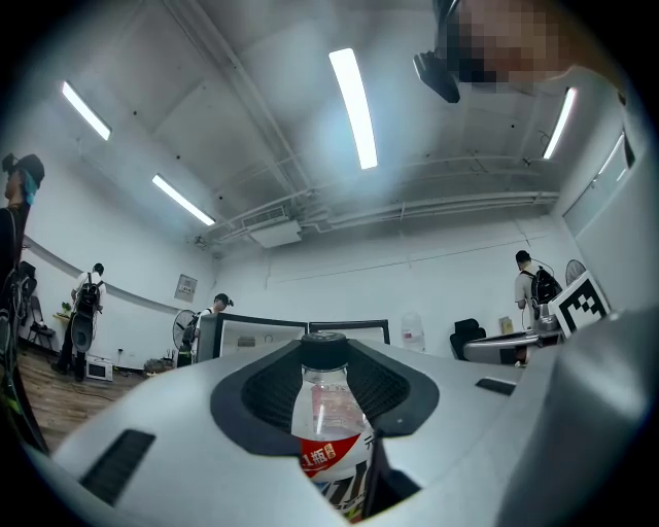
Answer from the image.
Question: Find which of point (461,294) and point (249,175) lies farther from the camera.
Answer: point (249,175)

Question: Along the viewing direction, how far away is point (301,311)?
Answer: 2.64 metres

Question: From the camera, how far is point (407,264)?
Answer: 2.38 metres

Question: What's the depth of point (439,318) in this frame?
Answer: 1.89 metres

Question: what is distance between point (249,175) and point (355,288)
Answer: 2.59 metres

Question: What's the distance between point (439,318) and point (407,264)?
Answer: 0.97 metres

